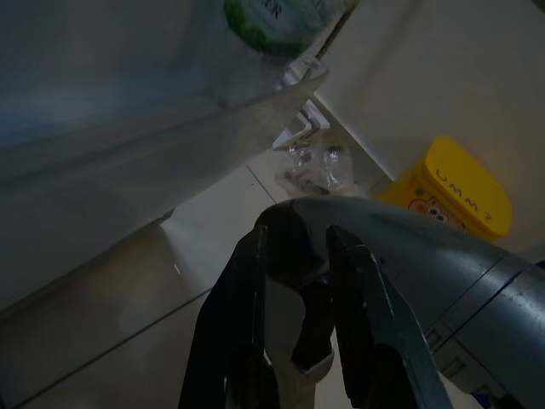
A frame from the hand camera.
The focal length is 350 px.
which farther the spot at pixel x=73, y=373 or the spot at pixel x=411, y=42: the spot at pixel x=411, y=42
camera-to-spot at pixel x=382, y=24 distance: 0.881 m
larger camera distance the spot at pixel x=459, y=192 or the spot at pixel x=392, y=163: the spot at pixel x=392, y=163
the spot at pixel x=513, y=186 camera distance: 0.852 m
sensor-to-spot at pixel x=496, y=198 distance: 0.822 m
